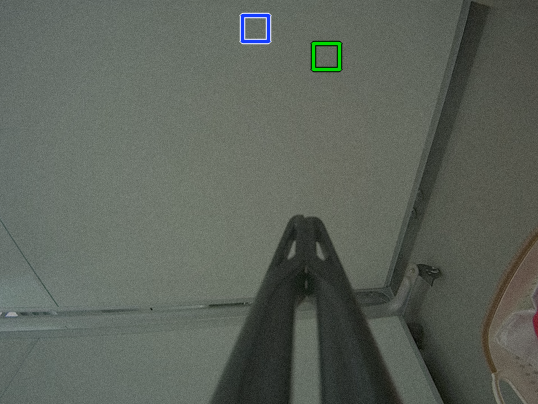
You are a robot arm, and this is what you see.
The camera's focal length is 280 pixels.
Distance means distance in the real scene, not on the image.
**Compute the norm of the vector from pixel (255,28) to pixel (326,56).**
roughly 6.3 inches

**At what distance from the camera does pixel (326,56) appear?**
roughly 23.0 inches

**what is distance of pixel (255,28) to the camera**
roughly 22.2 inches

